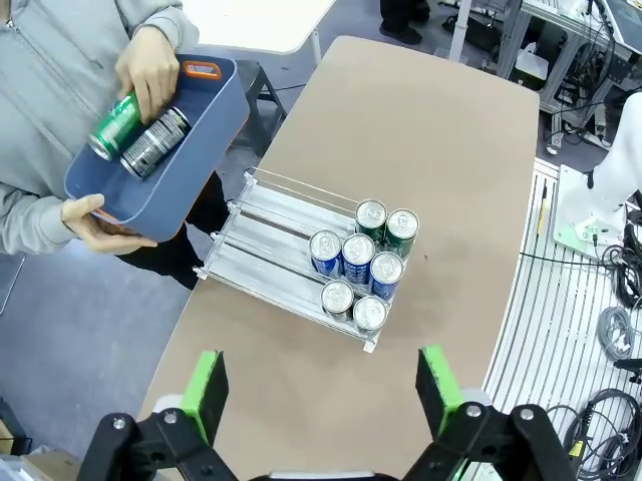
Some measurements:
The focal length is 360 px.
**For a robot that picked up the slim blue-and-white can at (357, 251), which way would it carry it to reach the dark can at (171, 129), left or right in the frame?
Options: right | left**
left

**Is the gripper opening of 18 millimeters wide enough to fit around the slim blue-and-white can at (357, 251)?
Options: No | Yes**
No

**Tell me if the slim blue-and-white can at (357, 251) is up or down from the dark can at (171, 129) in this photo.
Options: down | up**
down

